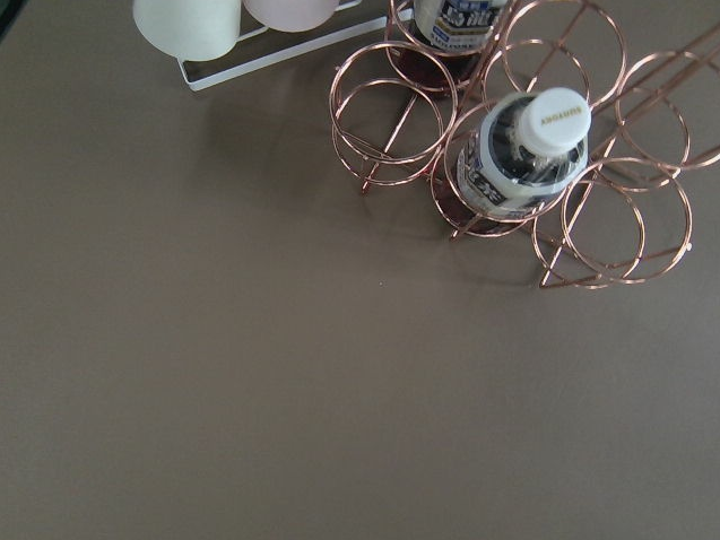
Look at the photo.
### What's the range from the camera to the point at (x=567, y=472)? Roughly is fine. Tell me briefly.
Measured from the camera, the point at (x=567, y=472) is 45 centimetres away.

### Between the point at (x=615, y=328) and the point at (x=402, y=508), how far is it? Roughly is fine. Tell me briefly.
As the crow flies, the point at (x=402, y=508) to the point at (x=615, y=328) is 24 centimetres.

### Let me know the depth of the point at (x=460, y=504). Roughly is fine. Tell me briefly.
Looking through the camera, the point at (x=460, y=504) is about 44 centimetres away.

### For the log: distance between the point at (x=567, y=472) and the point at (x=460, y=504)? Roughly is fine. Tell me briefly.
The Euclidean distance from the point at (x=567, y=472) to the point at (x=460, y=504) measures 10 centimetres.

### Any idea how far the point at (x=62, y=180) is from the point at (x=139, y=244)? Roughly is fine. Tell me briefly.
Taking depth into account, the point at (x=62, y=180) and the point at (x=139, y=244) are 9 centimetres apart.

### Quick one: depth of the point at (x=402, y=508)? Roughly is fine. Tell me briefly.
The point at (x=402, y=508) has a depth from the camera of 44 centimetres.

